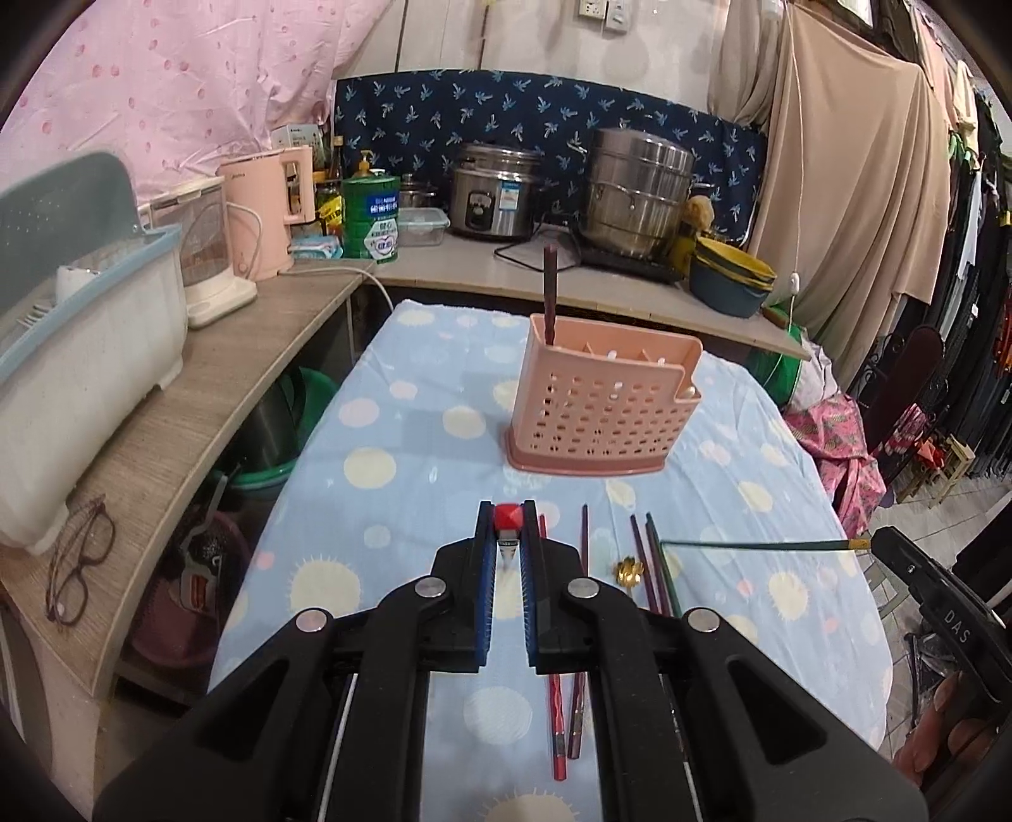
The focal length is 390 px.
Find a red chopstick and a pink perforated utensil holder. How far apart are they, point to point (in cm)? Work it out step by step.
Red chopstick: at (556, 720), depth ≈ 20.9 cm
Pink perforated utensil holder: at (606, 401), depth ≈ 34.1 cm
Difference across the image ≈ 23.4 cm
Depth difference = 34.1 − 20.9 = 13.2 cm
Total distance = √(difference across the image² + depth difference²) = √(23.4² + 13.2²) = 26.9 cm
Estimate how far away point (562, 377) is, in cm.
32.3
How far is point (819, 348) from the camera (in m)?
0.984
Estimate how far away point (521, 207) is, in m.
0.916
